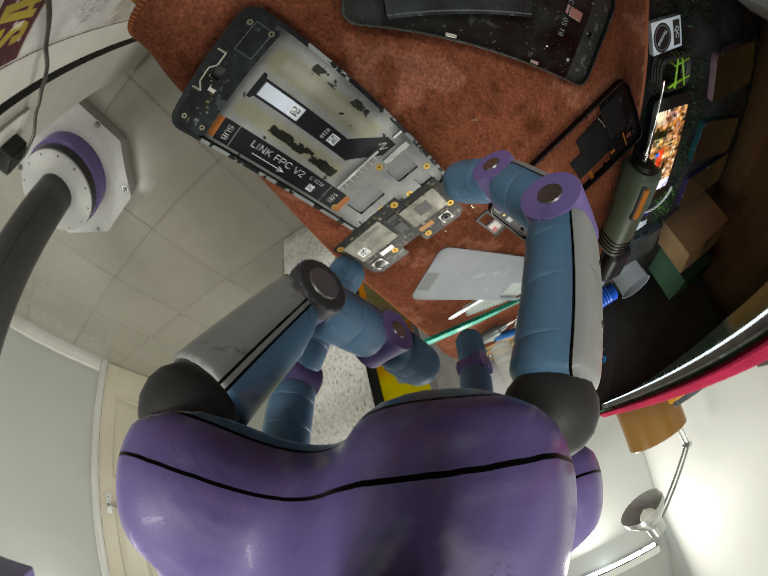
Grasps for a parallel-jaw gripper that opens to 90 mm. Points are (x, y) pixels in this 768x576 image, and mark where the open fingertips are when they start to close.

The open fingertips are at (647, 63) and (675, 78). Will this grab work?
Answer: No

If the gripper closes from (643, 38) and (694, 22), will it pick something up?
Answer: No

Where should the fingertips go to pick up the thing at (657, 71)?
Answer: [[667, 95], [671, 40]]

